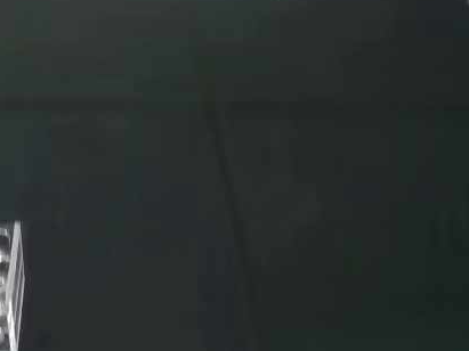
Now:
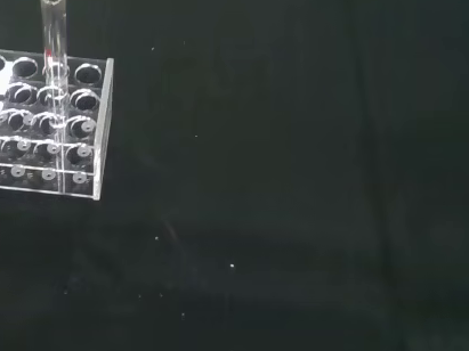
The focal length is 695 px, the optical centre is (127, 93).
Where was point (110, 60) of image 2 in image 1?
[17, 224]
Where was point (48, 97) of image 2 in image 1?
out of view
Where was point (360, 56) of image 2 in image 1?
[237, 201]
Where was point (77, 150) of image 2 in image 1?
out of view
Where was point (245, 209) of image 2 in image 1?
[149, 348]
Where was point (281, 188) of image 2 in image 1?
[179, 325]
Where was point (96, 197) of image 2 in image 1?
out of view
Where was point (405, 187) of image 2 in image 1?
[284, 311]
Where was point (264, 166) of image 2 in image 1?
[163, 307]
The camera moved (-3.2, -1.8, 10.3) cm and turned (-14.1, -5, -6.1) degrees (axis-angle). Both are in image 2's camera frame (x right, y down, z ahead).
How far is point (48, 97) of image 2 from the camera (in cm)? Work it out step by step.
In image 1: out of view, so can't triangulate
Estimated depth ≈ 50.2 cm
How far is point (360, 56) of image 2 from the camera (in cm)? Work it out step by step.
In image 1: (237, 201)
Lens distortion: small
Without the rotation = (237, 201) rotated by (14.1, 5, 6.1) degrees = (296, 44)
Disparity in x = 296 - 360 = -64 px
Pixels from centre = 296 - 127 = 169 px
Depth = (focal length × move right - pixels from centre × move ahead) / disparity = (695 × (-3.2) - 169 × 10.3) / (-64) = (-2224 - 1740.7) / (-64) = -3964.7 / (-64) = 61.9 cm
